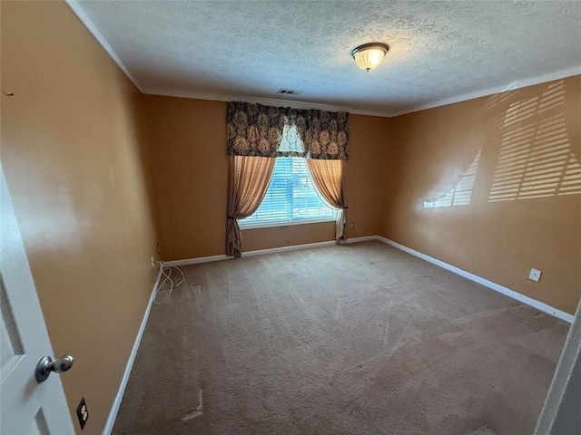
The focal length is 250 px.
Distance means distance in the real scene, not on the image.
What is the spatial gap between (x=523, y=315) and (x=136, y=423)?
11.0ft

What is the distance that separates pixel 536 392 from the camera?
63.6 inches

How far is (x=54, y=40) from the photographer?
1.13m

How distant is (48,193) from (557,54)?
3425 millimetres

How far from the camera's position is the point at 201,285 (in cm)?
299

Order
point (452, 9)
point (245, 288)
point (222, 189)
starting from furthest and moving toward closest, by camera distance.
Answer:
point (222, 189) → point (245, 288) → point (452, 9)

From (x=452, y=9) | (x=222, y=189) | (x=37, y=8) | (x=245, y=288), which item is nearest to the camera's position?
(x=37, y=8)

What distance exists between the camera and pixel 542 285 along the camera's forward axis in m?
2.52

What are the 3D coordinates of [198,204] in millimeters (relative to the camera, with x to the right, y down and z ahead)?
(-1291, -184, 3443)

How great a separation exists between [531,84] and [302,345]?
3.35 meters

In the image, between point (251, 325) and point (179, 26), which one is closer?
point (179, 26)

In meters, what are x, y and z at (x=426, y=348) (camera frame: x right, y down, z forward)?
(1.11, 1.07, 2.00)

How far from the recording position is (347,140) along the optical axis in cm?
397

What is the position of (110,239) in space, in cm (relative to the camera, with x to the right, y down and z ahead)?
(-121, 15, 165)

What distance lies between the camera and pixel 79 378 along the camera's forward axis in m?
1.14

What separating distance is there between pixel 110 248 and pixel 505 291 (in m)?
3.90

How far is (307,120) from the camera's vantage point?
12.1ft

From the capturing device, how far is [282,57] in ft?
6.60

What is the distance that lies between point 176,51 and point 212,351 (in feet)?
7.83

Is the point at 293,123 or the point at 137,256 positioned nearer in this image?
the point at 137,256

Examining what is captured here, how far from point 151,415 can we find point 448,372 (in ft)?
6.57

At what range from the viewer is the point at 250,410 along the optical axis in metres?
1.50

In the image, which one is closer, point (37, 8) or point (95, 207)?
point (37, 8)
